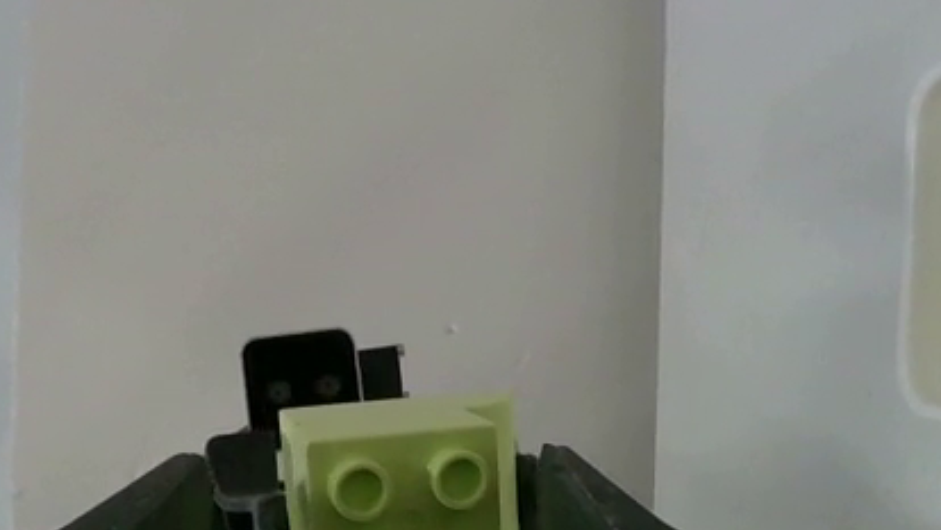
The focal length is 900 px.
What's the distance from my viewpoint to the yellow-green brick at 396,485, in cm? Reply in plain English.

Approximately 13.8 cm.

